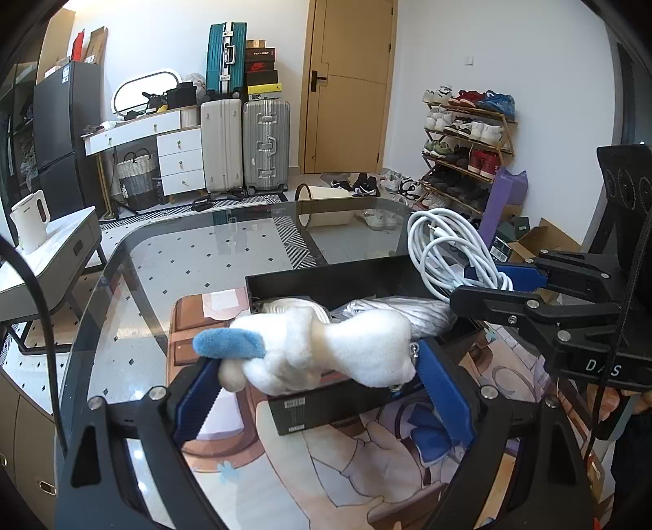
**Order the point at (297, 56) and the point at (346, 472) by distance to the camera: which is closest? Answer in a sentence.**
The point at (346, 472) is closest.

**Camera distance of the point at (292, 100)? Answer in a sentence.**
It's roughly 1.85 m from the lens.

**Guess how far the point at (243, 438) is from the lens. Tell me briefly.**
Somewhere near 0.16 m.

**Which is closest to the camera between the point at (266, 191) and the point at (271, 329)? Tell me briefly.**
The point at (271, 329).

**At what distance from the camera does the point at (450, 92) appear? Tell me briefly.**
Close to 1.22 m.

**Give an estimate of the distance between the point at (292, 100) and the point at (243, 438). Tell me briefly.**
2.38 m or so.

